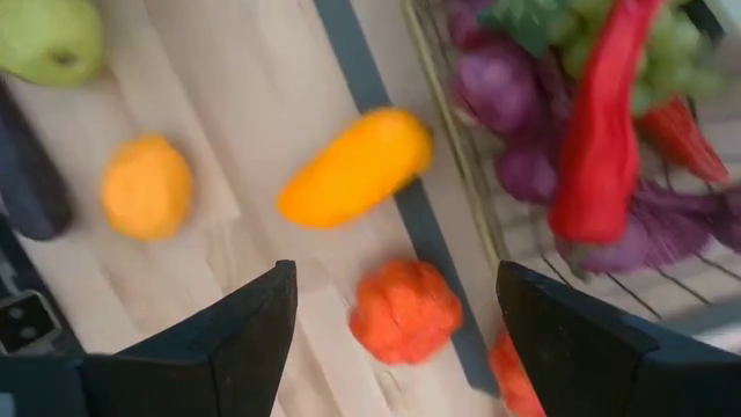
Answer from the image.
1. remaining fingertip advance to the red chili at (602, 129)?
Looking down the gripper's axis, the fingertips are behind the red chili at (602, 129) by 0.074 m.
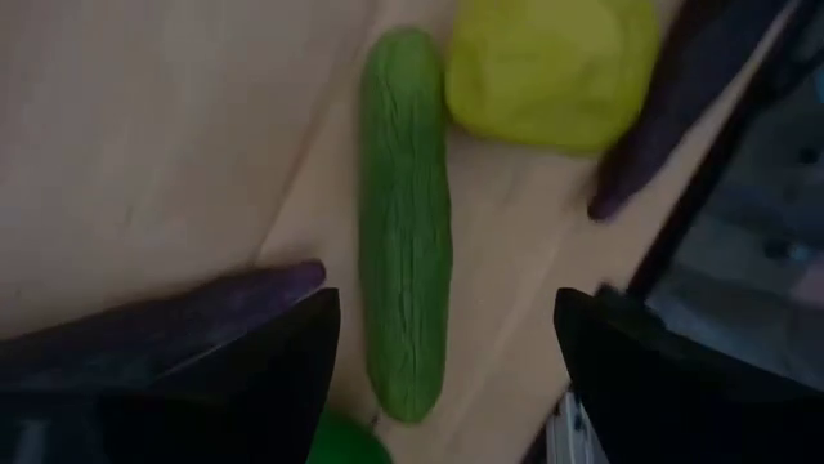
2. remaining fingertip advance to the ridged green cucumber at (406, 219)?
Looking down the gripper's axis, the fingertips are behind the ridged green cucumber at (406, 219) by 0.059 m.
